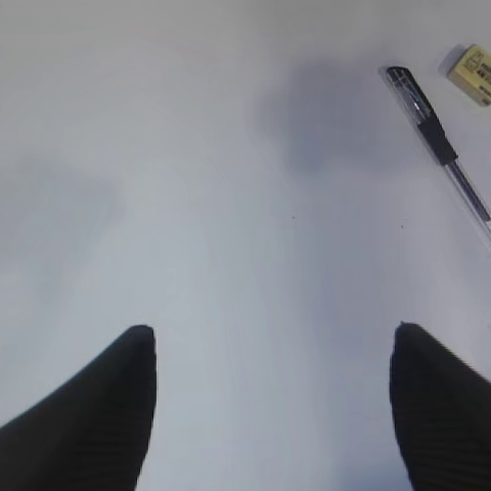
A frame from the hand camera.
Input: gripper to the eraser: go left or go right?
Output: right
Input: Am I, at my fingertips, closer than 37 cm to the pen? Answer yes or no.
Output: yes
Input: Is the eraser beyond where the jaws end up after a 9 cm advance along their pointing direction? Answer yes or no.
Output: yes
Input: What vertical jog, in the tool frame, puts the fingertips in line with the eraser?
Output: 5.0 cm up
